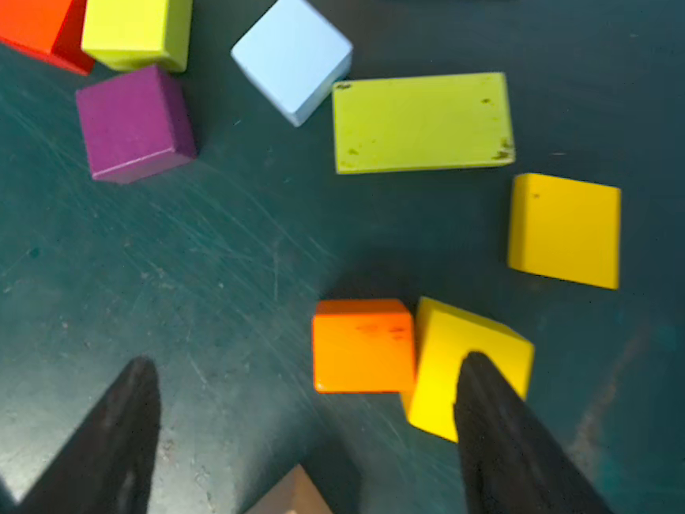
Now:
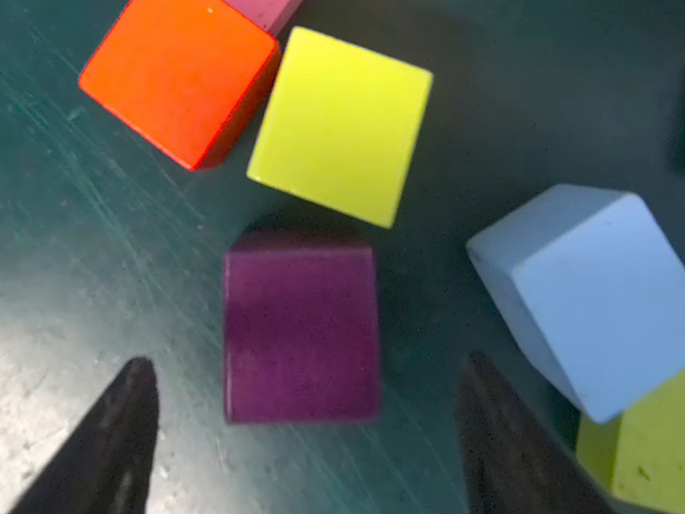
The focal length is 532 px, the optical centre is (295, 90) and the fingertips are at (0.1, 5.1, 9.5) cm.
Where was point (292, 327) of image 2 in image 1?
[119, 116]
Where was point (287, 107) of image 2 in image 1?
[95, 5]
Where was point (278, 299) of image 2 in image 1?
[108, 105]
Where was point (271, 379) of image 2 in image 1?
[111, 145]
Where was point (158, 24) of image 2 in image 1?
out of view
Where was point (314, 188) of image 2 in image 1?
[116, 42]
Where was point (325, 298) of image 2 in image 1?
[134, 95]
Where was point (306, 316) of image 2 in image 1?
[125, 108]
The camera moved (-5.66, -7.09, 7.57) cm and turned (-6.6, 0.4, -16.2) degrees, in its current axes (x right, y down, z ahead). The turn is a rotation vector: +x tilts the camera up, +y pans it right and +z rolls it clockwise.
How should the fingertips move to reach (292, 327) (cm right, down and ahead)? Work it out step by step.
Match in image 1: (119, 116)
Lens distortion: small
Corrected for the turn = (119, 116) rotated by (6.6, -0.4, 16.2) degrees = (122, 4)
Parallax in y = 4 - 327 = -323 px
Pixels from centre = 4 - 90 = -86 px
Depth = (focal length * move down - pixels from centre * move ahead) / parallax = (532 * (-7.09) - (-86) * 7.57) / (-323) = (-3771.88 - (-651.02)) / (-323) = -3120.86 / (-323) = 9.7 cm
Right of the camera: about 0.0 cm
Down from the camera: about 4.0 cm
Offset = (right, down, depth) - fingertips = (0.0, 4.0, 9.7) - (0.1, 5.1, 9.5) = (-0.1, -1.1, 0.2) cm
Between the fingers? maybe
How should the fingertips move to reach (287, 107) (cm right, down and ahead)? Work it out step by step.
Match in image 1: (95, 5)
Lens distortion: small
Corrected for the turn = (95, 5) rotated by (6.6, -0.4, 16.2) degrees = (126, -114)
Parallax in y = -114 - 107 = -221 px
Pixels from centre = -114 - 90 = -204 px
Depth = (focal length * move down - pixels from centre * move ahead) / parallax = (532 * (-7.09) - (-204) * 7.57) / (-221) = (-3771.88 - (-1544.28)) / (-221) = -2227.6 / (-221) = 10.1 cm
Right of the camera = (x - centre x) * depth / focal length = (287 - 295) * 10.1 / 532 = -0.2 cm
Down from the camera = (y - centre y) * depth / focal length = (107 - 90) * 10.1 / 532 = 0.3 cm
Offset = (right, down, depth) - fingertips = (-0.2, 0.3, 10.1) - (0.1, 5.1, 9.5) = (-0.3, -4.8, 0.6) cm
Between the fingers? no
